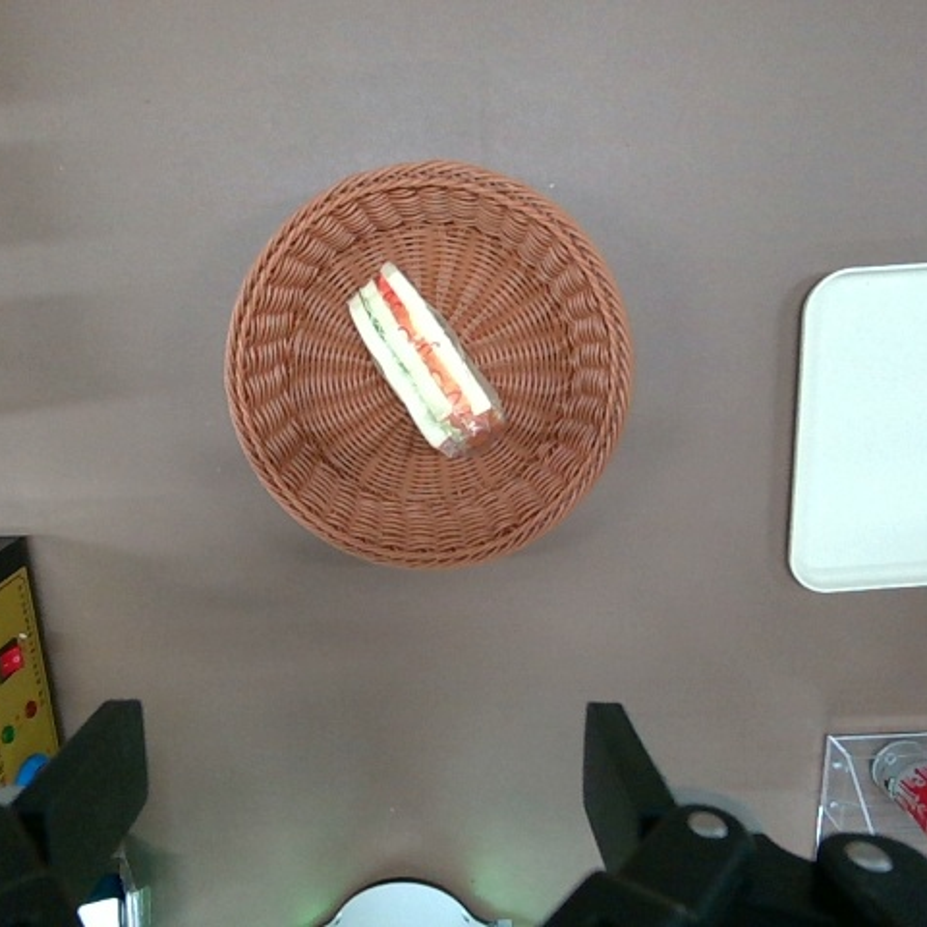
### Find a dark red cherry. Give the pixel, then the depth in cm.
dark red cherry not visible

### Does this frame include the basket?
yep

